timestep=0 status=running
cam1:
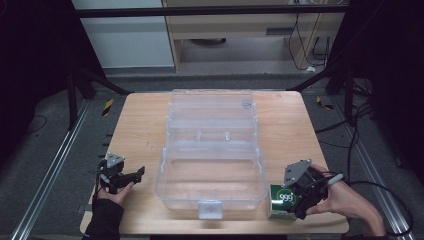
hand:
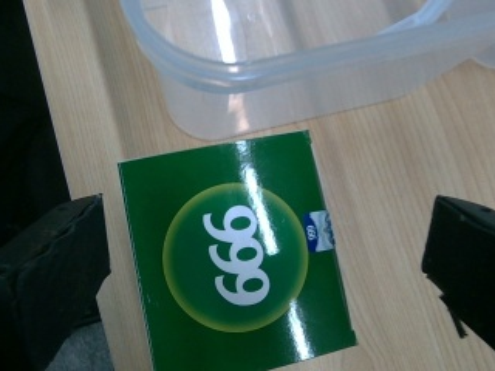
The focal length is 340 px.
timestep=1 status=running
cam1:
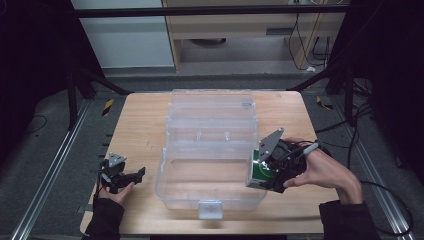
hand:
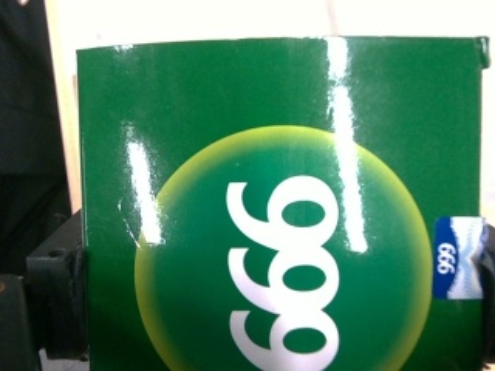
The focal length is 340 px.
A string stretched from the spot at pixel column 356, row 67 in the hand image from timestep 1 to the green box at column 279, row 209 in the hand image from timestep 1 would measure 3.0 cm.
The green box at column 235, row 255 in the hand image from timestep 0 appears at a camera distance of 12.4 cm.
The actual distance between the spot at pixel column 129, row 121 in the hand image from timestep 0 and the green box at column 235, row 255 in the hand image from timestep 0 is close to 12.4 cm.
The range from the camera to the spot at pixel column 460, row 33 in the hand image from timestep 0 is 13.6 cm.
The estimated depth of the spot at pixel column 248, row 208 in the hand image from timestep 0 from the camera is 12.7 cm.
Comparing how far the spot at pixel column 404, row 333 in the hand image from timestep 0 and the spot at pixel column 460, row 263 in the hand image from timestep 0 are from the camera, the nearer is the spot at pixel column 460, row 263 in the hand image from timestep 0.
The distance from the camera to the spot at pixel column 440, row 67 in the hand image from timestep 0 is 20.2 cm.
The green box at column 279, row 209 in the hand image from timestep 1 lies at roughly 6.5 cm from the camera.
